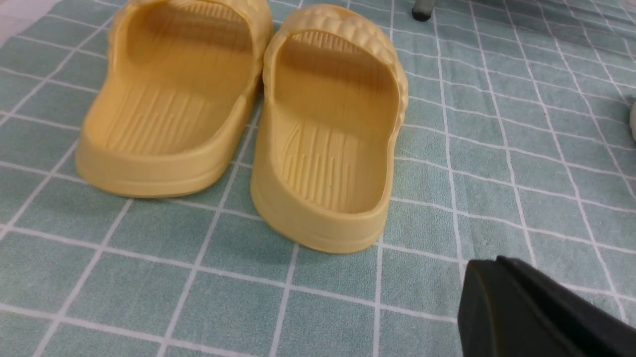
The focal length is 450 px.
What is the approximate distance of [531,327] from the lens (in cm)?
8.8

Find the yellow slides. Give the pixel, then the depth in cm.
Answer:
(245,112), 29.7 cm

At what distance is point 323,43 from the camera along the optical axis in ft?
1.144

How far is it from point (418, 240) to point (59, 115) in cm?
23.9

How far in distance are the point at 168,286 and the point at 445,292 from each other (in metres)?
0.145

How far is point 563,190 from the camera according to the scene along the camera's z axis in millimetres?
326

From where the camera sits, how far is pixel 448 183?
1.014 feet

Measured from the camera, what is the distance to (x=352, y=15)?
0.317 meters

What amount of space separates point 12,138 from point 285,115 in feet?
0.540

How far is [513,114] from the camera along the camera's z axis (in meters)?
0.386

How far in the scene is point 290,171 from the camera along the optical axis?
10.52 inches

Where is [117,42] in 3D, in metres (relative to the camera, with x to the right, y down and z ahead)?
(-0.130, -0.090, 0.287)

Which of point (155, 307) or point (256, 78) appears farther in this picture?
point (256, 78)

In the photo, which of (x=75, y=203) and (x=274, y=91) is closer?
(x=75, y=203)

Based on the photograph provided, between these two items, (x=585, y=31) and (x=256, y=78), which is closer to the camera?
(x=256, y=78)

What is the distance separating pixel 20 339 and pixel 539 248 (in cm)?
28.2

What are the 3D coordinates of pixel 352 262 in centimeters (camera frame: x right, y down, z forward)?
(1.7, 4.4, 24.9)

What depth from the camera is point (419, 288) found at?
0.245m
